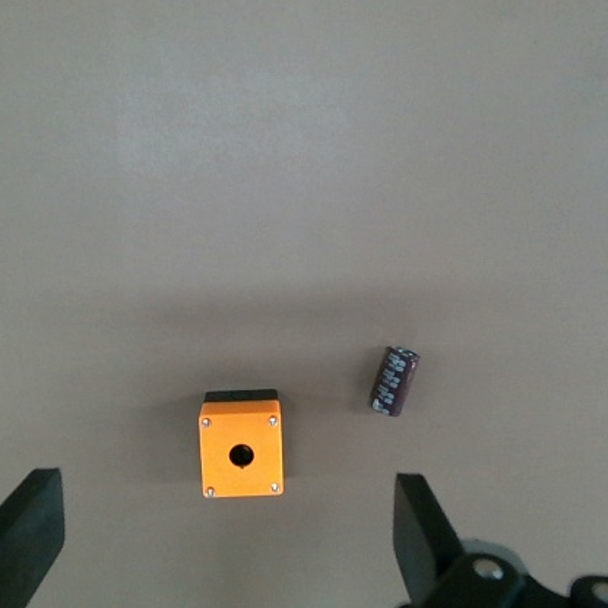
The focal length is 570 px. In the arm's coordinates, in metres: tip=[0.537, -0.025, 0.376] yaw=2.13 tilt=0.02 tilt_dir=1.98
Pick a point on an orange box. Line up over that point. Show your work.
Orange box: at (240, 421)
Spot straight below the gripper: (248, 296)
Gap right in the picture ≈ -0.009 m
Gap up in the picture ≈ -0.103 m
Picture right, in the arm's axes = (cos(yaw), sin(yaw)) = (cos(2.13), sin(2.13)) = (-0.531, 0.848)
Picture up, in the arm's axes = (-sin(yaw), cos(yaw)) = (-0.848, -0.531)
Move = gap right * picture right + gap up * picture up = -0.009 * (-0.531, 0.848) + (-0.103) * (-0.848, -0.531) = (0.092, 0.047) m
New position = tip + move = (0.537, -0.025) + (0.092, 0.047) = (0.629, 0.022) m
Length of the move = sqrt(0.092^2 + 0.047^2) = 0.103 m
Lined up to begin with (within 0.02 m)? 0.103 >= 0.02, so no
